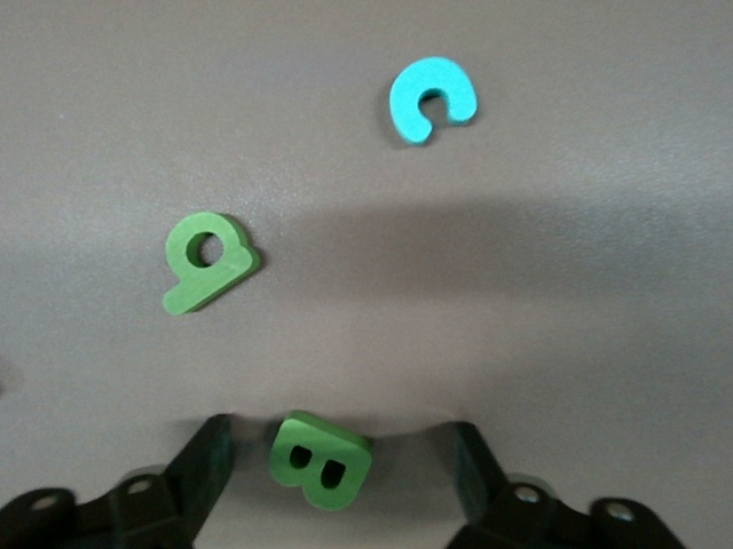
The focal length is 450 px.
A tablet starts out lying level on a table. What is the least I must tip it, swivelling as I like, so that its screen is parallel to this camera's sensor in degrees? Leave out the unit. 5
